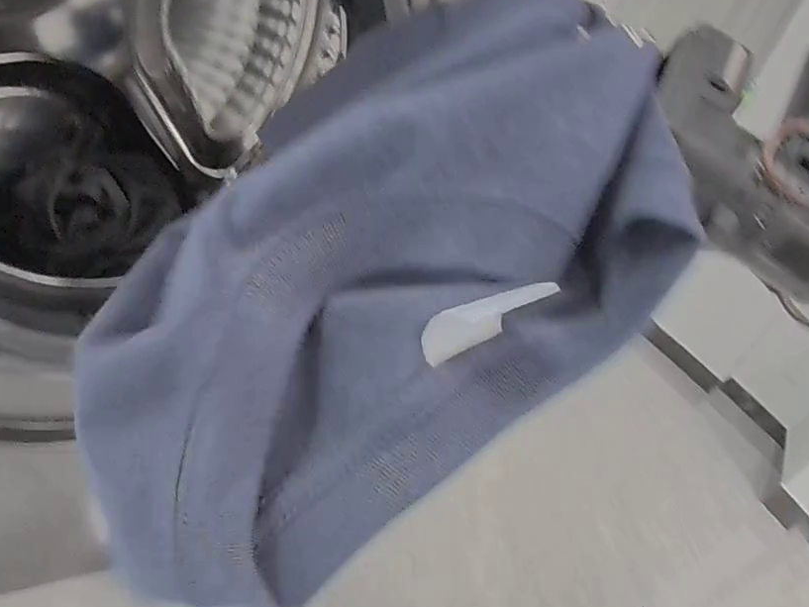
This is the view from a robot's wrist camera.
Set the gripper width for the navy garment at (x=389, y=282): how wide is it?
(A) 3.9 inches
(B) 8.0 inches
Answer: A
